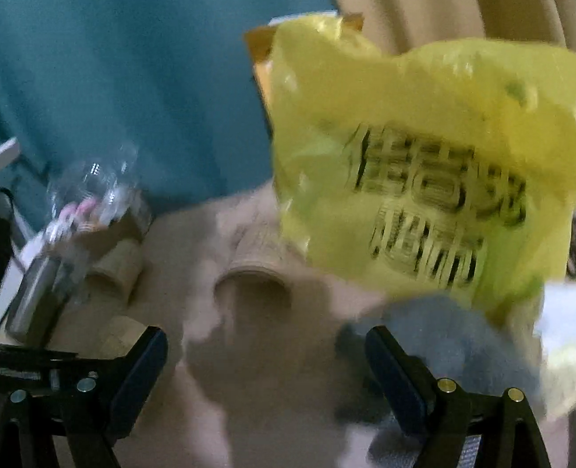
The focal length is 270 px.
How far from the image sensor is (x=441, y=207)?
0.626 feet

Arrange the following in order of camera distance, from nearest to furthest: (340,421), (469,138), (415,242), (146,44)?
(469,138) < (340,421) < (415,242) < (146,44)

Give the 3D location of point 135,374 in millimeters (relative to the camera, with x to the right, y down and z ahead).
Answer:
(-50, 46, 72)

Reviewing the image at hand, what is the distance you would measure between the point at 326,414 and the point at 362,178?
0.649 feet

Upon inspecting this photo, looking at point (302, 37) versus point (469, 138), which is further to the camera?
point (302, 37)

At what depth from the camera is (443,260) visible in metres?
0.192

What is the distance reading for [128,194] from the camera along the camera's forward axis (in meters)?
0.437

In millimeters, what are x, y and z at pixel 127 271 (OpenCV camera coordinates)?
(-210, 48, 312)

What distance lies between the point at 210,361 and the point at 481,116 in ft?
0.927

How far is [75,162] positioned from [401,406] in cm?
58.7

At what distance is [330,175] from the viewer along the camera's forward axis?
25.4 cm

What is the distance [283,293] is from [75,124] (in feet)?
1.607

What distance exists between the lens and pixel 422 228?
204 mm

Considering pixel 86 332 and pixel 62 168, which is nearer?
pixel 86 332

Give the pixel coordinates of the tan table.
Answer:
(270,450)

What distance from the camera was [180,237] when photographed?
417 mm

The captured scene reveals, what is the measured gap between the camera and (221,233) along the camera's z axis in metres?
0.328

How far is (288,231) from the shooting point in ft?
0.982
